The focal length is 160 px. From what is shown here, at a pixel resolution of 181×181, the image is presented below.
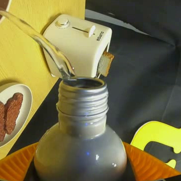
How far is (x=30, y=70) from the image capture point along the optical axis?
0.44 m

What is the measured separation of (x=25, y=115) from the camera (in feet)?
1.46

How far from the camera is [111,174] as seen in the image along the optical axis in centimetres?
9.2

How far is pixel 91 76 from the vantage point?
0.43m

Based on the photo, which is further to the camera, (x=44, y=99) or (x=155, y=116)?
(x=155, y=116)

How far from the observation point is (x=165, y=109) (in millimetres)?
738

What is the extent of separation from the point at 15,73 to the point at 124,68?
1.848 ft

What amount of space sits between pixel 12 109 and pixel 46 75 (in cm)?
21.7

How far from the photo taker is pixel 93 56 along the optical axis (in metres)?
0.37

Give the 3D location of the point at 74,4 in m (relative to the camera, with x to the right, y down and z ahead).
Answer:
(-0.055, -0.343, 0.495)

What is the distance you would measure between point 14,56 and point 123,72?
1.855 ft

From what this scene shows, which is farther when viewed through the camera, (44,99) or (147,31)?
(147,31)

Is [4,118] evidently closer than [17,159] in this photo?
No

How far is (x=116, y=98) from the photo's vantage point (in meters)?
0.73

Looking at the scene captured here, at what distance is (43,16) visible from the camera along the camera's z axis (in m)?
0.37

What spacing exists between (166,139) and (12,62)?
72.3 centimetres

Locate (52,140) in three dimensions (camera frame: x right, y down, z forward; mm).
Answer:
(-24, 37, 98)
